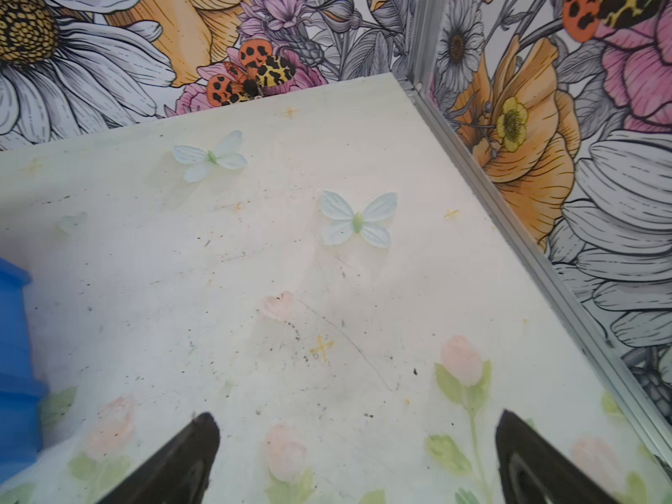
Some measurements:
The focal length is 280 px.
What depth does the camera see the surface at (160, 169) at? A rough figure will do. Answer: That's 419 millimetres.
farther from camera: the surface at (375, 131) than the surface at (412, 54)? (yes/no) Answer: no
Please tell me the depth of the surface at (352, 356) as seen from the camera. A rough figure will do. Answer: Approximately 277 millimetres.
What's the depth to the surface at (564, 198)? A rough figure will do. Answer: Estimated at 330 millimetres.
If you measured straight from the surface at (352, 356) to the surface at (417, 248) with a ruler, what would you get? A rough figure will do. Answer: Around 141 millimetres.
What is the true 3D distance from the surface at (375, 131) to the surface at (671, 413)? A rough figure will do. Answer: The distance is about 475 millimetres.
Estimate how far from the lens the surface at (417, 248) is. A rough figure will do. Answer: About 334 millimetres.
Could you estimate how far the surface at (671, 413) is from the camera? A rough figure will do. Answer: It's about 266 millimetres away.
